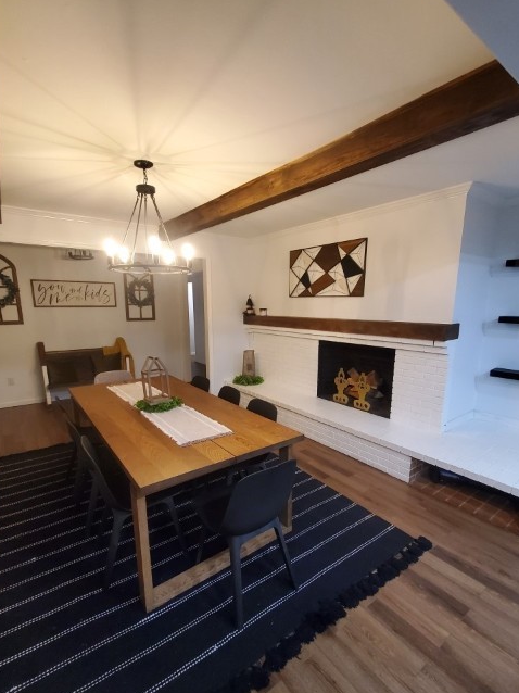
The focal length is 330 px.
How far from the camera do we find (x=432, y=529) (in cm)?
209

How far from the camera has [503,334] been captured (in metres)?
2.95

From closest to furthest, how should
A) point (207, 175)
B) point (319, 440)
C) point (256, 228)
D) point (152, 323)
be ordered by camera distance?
point (207, 175) < point (319, 440) < point (256, 228) < point (152, 323)

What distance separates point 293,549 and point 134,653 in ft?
3.14

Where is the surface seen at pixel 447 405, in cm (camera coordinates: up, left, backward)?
(-51, -160, -277)

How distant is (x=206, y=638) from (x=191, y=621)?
114 mm

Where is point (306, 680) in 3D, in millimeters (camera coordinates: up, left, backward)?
(-1337, -190, -1239)

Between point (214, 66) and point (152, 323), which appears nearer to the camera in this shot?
point (214, 66)

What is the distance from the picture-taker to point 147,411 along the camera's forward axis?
7.32 ft

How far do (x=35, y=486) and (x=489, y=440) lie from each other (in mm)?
3657

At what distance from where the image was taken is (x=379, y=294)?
10.3 ft

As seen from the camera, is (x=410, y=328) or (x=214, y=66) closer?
(x=214, y=66)

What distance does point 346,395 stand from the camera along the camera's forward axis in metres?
3.61

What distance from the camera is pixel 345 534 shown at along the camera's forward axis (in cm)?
204

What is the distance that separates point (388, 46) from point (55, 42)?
1131 millimetres

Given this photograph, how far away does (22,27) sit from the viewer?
1167 millimetres

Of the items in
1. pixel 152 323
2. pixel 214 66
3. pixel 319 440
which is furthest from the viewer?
pixel 152 323

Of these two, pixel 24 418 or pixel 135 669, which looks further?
pixel 24 418

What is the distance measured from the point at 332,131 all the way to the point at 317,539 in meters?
2.33

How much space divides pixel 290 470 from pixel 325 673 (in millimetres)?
801

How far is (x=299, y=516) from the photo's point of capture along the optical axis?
2250 millimetres

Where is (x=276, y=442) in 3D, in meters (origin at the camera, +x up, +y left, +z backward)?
(-0.54, -0.10, -1.82)

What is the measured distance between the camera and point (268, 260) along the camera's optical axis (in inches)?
173
